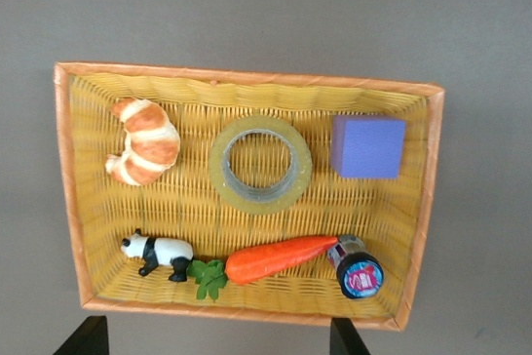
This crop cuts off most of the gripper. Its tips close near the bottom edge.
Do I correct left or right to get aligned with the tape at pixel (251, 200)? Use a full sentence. In the photo, the tape at pixel (251, 200) is found to the right of the gripper.
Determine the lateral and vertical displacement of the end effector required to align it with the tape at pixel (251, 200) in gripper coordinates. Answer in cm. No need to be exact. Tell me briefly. The gripper should go 2 cm right and 4 cm up.
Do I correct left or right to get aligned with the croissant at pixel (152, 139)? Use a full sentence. In the photo, the croissant at pixel (152, 139) is found to the left of the gripper.
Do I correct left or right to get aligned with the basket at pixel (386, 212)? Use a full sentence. In the photo, the basket at pixel (386, 212) is found to the right of the gripper.
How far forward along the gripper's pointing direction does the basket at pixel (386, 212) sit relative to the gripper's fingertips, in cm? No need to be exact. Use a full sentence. The axial distance from the jaws to the basket at pixel (386, 212) is 30 cm.
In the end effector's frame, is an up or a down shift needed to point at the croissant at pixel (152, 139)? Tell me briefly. The gripper should go up.
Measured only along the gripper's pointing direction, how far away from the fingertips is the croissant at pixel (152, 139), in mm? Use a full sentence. The remaining forward travel before the fingers are even with the croissant at pixel (152, 139) is 251 mm.
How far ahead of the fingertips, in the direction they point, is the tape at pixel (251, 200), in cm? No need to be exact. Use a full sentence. For the fingertips to be even with the tape at pixel (251, 200), the arm must advance 26 cm.
